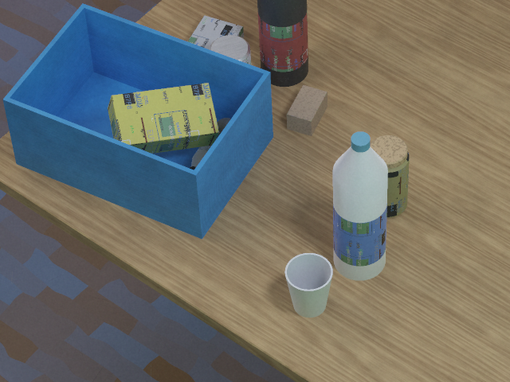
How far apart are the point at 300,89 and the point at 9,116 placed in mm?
526

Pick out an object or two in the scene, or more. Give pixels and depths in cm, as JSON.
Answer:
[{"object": "box", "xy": [307, 110], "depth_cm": 333.4}]

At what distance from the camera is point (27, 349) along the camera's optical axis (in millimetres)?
3912

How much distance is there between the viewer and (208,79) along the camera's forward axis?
331.0 cm

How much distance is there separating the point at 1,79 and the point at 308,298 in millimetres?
1593

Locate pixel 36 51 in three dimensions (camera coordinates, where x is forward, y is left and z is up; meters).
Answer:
(4.467, 0.522, 0.333)

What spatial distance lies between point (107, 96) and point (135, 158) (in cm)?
32.5

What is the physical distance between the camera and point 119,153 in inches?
123.83

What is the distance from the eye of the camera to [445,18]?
352.5 centimetres

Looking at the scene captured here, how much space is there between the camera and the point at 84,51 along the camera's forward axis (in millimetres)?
3402

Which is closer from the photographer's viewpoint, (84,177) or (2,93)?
(84,177)

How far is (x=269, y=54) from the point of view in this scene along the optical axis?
3.37 m

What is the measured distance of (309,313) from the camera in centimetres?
308.1

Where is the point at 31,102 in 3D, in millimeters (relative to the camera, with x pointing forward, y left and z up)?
(3283, 392, 156)

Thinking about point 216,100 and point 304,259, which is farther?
point 216,100

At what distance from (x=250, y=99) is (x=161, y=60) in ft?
0.77

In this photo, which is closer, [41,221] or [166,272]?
[166,272]

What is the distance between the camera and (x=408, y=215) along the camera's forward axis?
322.5cm
